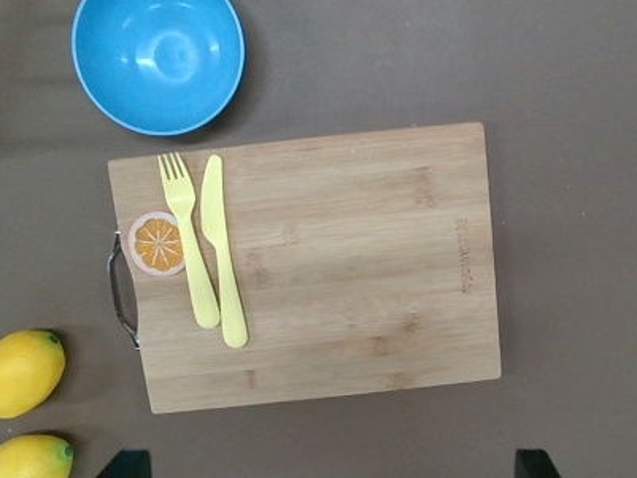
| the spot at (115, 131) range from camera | 22.0 inches. |
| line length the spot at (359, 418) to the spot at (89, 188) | 12.9 inches. |
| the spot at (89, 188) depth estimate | 22.4 inches. |
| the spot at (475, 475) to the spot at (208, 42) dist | 18.6 inches. |
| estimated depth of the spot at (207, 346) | 22.6 inches. |
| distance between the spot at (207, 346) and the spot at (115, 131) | 8.3 inches. |
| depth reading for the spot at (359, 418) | 23.2 inches. |
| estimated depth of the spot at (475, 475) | 23.3 inches. |
